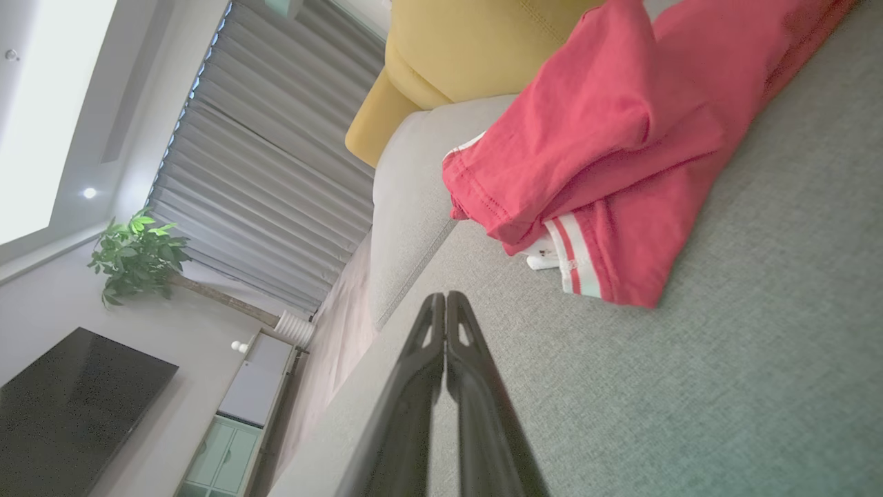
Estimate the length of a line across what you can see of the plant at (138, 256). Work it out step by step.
True size ~ 65.6 cm
Edges: (126, 223), (153, 293)
Size in the image = sqrt((153 - 126)**2 + (293 - 223)**2) = 75 px
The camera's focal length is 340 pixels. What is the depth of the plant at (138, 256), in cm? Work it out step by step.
Depth = focal length * true size / size in the image = 340 * 65.6 / 75 = 297.4 cm
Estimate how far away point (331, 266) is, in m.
3.972
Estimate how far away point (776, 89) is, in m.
0.152
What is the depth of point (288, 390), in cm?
308.7
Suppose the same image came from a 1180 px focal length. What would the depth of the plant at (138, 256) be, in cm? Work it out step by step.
Depth = focal length * true size / size in the image = 1180 * 65.6 / 75 = 1032.1 cm
